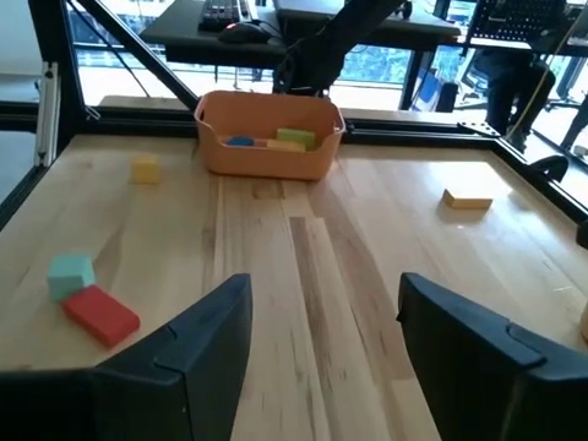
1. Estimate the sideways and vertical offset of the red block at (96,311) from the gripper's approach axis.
Left: 176 mm / down: 132 mm.
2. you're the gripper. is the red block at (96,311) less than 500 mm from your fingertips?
Yes.
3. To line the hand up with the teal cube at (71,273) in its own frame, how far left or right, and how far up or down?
Left: 202 mm / down: 107 mm.
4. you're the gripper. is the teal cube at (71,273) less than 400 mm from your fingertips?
Yes.
